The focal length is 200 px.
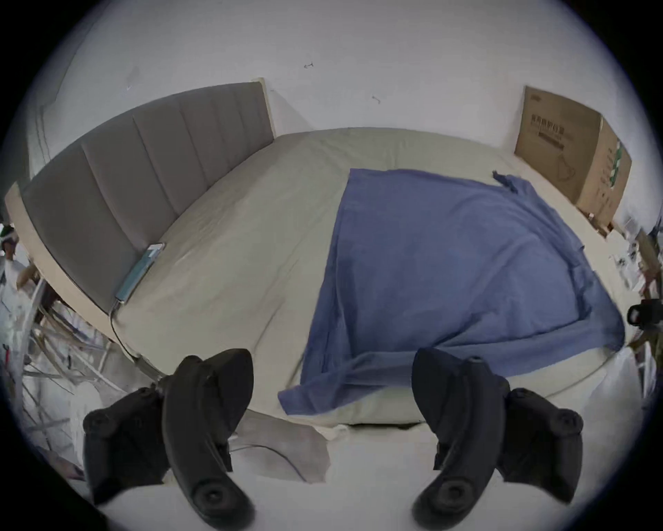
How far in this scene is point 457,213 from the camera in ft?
1.035

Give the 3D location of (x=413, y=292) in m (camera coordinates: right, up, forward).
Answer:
(0.096, -0.031, 0.217)

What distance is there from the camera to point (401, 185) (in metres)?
0.393

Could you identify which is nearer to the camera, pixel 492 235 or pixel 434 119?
pixel 492 235

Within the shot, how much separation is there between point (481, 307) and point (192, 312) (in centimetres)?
37.7

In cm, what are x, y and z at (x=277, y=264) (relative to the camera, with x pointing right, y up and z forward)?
(-7.7, 0.2, 26.9)

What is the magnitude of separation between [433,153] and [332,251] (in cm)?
58.2

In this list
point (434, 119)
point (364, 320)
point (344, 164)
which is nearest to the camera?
point (364, 320)

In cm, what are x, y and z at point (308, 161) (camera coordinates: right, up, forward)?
(-7.0, 31.4, 53.6)

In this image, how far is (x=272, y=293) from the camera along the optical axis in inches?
9.33

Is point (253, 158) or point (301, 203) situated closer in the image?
point (301, 203)

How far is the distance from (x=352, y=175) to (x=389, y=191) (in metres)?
0.115

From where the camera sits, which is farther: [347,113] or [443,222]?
[347,113]

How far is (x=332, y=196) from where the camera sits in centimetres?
37.8

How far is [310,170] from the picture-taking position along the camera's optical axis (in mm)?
486

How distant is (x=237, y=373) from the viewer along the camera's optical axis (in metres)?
0.077

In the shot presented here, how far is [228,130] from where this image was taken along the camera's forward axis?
0.555 m

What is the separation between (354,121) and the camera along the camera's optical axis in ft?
2.875

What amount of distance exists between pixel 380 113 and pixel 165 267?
1130 mm

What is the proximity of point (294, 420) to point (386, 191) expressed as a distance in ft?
1.318

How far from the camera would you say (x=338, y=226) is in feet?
1.022

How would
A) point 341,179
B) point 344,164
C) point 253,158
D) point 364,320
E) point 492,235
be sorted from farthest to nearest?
point 253,158, point 344,164, point 341,179, point 492,235, point 364,320

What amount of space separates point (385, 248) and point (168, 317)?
13.27 inches
